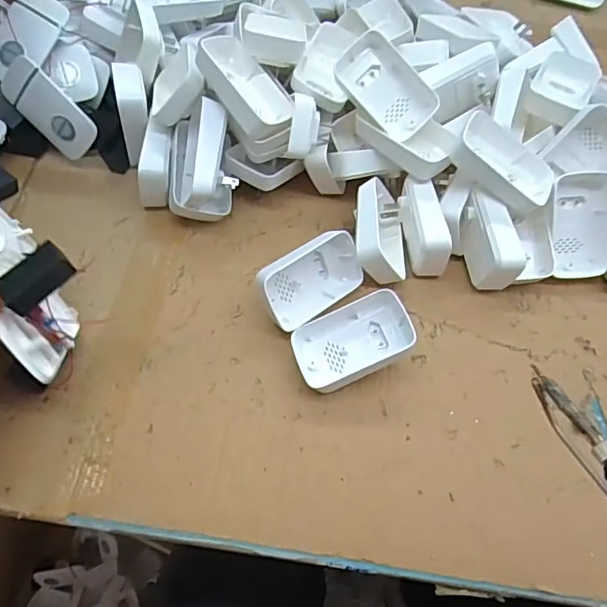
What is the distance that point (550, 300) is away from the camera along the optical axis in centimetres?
50.0

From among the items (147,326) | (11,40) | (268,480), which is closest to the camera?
(268,480)

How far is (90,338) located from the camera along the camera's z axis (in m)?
0.467

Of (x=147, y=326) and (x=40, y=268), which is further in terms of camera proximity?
(x=147, y=326)

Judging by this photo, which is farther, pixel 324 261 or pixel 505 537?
pixel 324 261

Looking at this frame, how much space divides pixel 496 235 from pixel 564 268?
0.103 meters

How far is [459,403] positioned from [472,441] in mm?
33

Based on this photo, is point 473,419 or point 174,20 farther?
point 174,20

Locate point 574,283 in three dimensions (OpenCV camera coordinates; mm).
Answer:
(261, -19, 510)

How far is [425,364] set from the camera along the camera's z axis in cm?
46.6

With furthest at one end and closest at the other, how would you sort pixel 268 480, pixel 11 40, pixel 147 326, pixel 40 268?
pixel 11 40, pixel 147 326, pixel 268 480, pixel 40 268

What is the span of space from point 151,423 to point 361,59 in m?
0.379

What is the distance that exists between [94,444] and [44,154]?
330 millimetres

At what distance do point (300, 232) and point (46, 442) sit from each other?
0.293m

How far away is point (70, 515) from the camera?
394 mm

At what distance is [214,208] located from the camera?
0.530 meters

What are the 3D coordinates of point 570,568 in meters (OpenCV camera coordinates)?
(0.193, 0.192, 0.383)

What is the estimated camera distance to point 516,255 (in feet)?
1.496

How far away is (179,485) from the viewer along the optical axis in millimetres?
405

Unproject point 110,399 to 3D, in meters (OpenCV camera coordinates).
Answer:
(-0.159, 0.080, 0.438)

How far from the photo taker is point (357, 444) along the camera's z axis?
42.3 centimetres

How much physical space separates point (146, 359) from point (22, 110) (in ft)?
0.972

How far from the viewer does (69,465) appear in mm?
410
